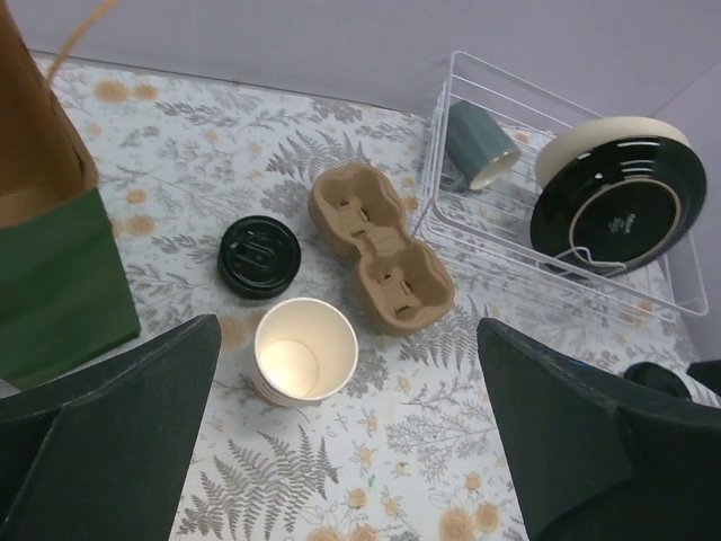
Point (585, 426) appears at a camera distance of 8.2 cm.
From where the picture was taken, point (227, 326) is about 48.6 cm away.
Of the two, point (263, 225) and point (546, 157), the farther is point (546, 157).
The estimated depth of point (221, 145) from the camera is 58.1 cm.
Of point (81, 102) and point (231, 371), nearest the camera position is point (231, 371).
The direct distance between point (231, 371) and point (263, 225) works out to 16.3 cm.
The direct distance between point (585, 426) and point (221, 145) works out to 57.8 cm.
